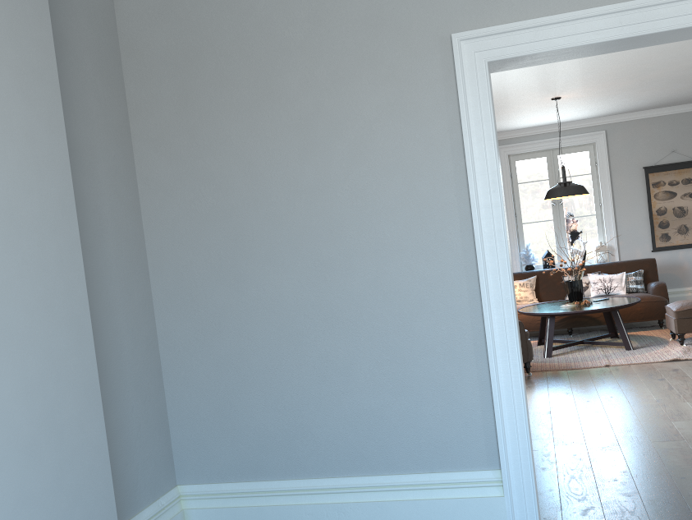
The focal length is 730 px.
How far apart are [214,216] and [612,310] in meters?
5.37

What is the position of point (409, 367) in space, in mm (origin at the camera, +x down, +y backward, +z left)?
(470, -3162, -276)

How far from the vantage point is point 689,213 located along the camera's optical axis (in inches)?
372

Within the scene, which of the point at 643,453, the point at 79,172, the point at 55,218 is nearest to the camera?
the point at 55,218

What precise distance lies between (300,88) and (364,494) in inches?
71.5

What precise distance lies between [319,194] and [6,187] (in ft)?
4.51

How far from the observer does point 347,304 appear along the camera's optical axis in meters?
3.22

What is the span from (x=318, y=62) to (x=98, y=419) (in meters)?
1.74

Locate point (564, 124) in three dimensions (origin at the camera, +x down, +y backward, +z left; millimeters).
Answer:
(-1828, -9786, -2948)

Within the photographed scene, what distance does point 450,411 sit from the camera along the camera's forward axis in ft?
10.3

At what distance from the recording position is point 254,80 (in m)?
3.28

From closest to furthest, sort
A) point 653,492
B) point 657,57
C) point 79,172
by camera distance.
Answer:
point 79,172 → point 653,492 → point 657,57

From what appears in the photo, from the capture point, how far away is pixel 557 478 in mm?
3898

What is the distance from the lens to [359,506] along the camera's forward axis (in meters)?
3.20

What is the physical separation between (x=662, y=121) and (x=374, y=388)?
7881 millimetres

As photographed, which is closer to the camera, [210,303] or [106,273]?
[106,273]

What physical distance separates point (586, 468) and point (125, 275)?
105 inches

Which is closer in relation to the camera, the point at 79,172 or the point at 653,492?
the point at 79,172

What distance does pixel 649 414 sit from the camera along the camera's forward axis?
4.93m

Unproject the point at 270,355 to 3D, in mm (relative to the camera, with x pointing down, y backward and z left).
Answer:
(434, -3319, 344)

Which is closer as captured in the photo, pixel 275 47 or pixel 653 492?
pixel 275 47

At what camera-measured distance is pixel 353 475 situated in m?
3.24

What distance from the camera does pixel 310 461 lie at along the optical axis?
10.8 ft
